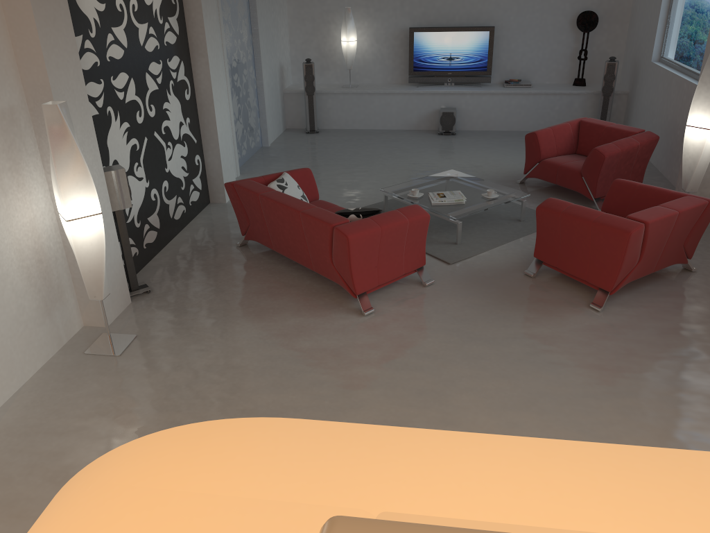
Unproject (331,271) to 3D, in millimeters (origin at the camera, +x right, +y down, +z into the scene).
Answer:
(-189, 37, 5000)

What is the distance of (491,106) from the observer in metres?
9.95

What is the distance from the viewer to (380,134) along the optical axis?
10.0 metres

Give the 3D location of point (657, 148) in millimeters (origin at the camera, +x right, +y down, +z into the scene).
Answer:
(3982, -1546, 8090)

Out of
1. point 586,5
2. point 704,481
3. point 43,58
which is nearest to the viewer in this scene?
point 704,481

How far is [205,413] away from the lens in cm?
385

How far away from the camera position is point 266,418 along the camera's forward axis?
3.80ft

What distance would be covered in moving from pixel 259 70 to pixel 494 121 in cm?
384

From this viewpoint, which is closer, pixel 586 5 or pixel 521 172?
pixel 521 172

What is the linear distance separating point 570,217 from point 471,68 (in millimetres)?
5893

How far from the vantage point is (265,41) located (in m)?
9.20

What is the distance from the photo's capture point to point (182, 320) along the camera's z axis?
4.89 metres

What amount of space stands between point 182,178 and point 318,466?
5.90 meters

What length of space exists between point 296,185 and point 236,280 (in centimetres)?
110

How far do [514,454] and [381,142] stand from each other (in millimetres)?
8846

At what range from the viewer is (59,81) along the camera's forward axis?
4098 millimetres

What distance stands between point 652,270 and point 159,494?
16.0ft

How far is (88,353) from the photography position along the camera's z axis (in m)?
4.48

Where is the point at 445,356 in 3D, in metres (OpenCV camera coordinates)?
(0.64, 0.63, 4.35)

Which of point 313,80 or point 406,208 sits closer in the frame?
point 406,208

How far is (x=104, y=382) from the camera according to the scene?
13.7ft

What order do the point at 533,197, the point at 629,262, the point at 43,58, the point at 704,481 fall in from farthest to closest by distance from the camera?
the point at 533,197 > the point at 629,262 > the point at 43,58 > the point at 704,481
